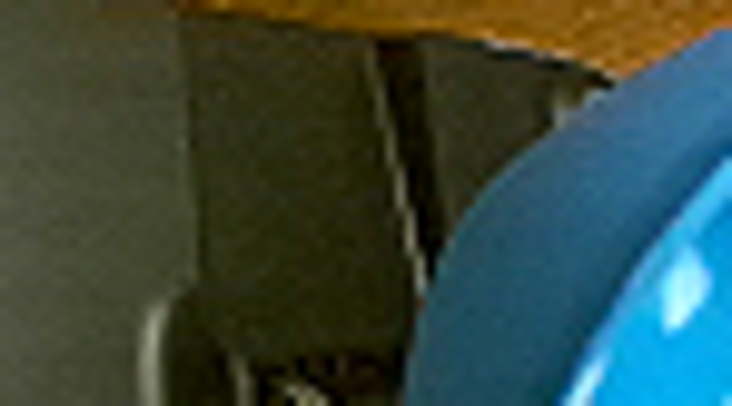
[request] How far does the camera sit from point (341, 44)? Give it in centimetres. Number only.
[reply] 68.0
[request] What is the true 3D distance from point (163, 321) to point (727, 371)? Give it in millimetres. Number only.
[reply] 336
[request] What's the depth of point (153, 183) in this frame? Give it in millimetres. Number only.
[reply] 505
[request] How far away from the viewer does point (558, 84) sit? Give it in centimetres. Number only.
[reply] 73.7
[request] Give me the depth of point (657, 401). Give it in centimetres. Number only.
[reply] 19.8
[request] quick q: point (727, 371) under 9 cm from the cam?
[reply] No
